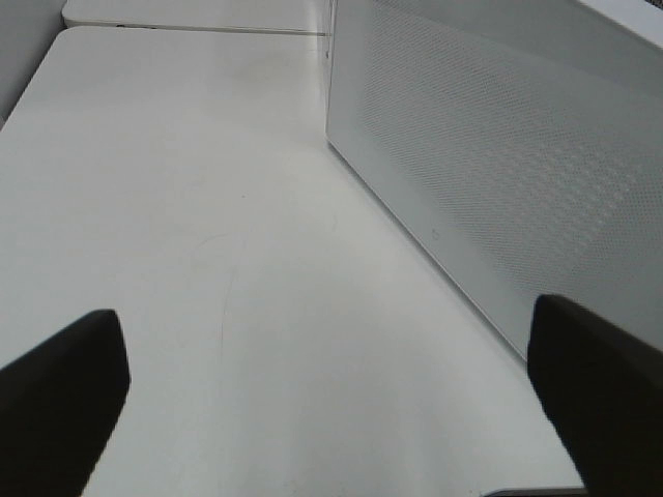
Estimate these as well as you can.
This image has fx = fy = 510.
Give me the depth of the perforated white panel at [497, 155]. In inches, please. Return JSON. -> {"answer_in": 13.3}
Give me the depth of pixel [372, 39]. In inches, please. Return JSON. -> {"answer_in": 16.4}
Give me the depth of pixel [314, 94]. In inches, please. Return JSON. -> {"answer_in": 24.1}
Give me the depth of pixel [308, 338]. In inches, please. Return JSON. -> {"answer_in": 15.6}
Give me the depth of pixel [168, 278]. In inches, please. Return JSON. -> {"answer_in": 16.8}
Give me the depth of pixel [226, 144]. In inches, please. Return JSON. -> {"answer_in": 21.5}
